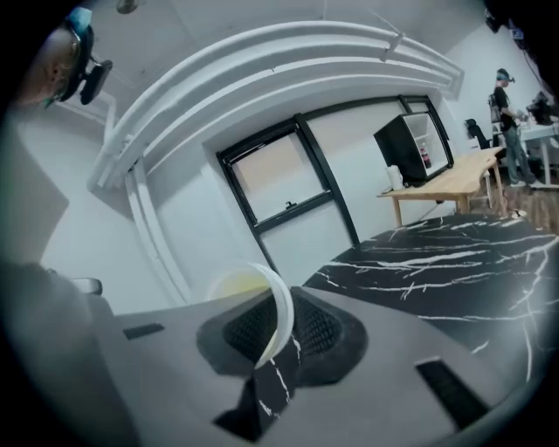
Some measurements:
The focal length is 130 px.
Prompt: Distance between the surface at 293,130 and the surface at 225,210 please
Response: Straight line: 1.03 metres.

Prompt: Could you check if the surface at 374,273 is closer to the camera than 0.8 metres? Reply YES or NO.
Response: YES

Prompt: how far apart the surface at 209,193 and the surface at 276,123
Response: Looks like 0.96 metres.

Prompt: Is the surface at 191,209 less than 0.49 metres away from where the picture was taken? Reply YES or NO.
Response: NO

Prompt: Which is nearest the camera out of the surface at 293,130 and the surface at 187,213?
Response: The surface at 187,213 is the nearer one.

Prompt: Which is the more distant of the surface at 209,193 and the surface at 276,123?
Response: Probably the surface at 276,123.

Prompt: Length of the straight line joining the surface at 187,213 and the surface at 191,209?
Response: 0.06 metres

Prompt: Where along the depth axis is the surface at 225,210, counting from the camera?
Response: Depth: 1.00 metres.

